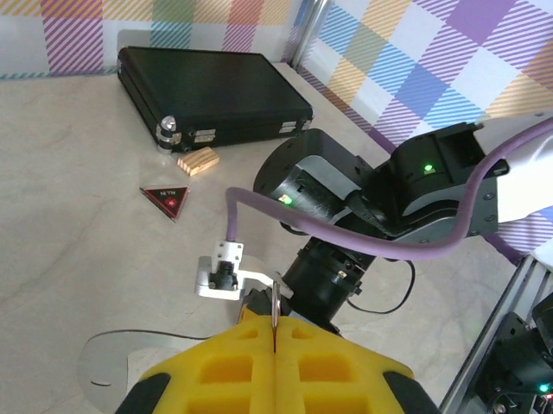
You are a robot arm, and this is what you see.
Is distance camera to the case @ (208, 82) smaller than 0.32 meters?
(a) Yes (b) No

(b) No

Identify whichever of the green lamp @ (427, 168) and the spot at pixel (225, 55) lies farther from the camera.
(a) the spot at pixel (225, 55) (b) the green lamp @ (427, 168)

(a) the spot at pixel (225, 55)

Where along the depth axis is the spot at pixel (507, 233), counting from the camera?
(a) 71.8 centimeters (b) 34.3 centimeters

(a) 71.8 centimeters

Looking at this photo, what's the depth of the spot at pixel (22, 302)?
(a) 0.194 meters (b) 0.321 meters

(b) 0.321 meters

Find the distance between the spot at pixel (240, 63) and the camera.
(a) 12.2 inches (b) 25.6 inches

(b) 25.6 inches

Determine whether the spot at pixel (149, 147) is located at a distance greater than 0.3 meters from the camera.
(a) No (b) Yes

(b) Yes

